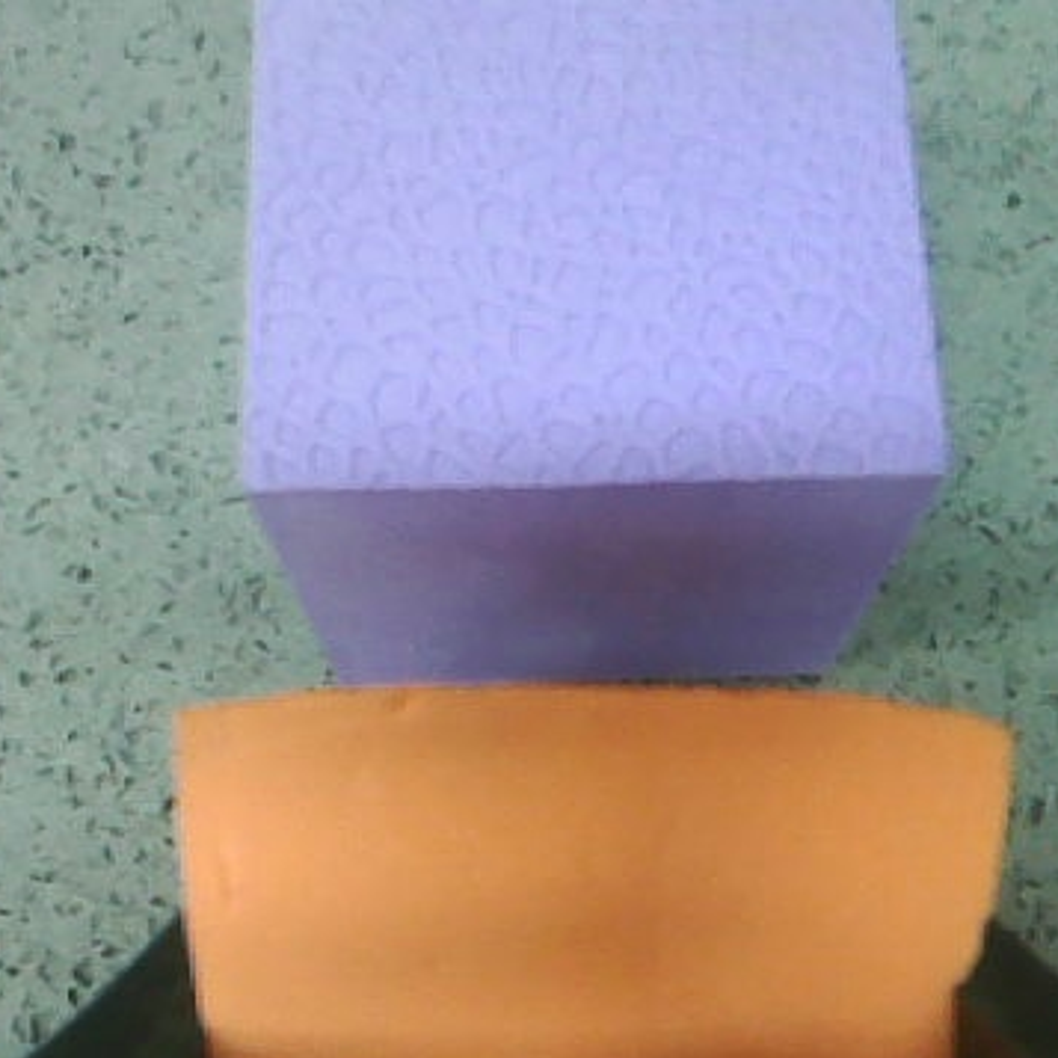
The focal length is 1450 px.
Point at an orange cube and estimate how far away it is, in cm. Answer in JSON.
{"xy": [591, 979], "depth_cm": 8.9}
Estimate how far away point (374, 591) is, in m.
0.146
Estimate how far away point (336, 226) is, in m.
0.130
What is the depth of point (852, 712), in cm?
9.3
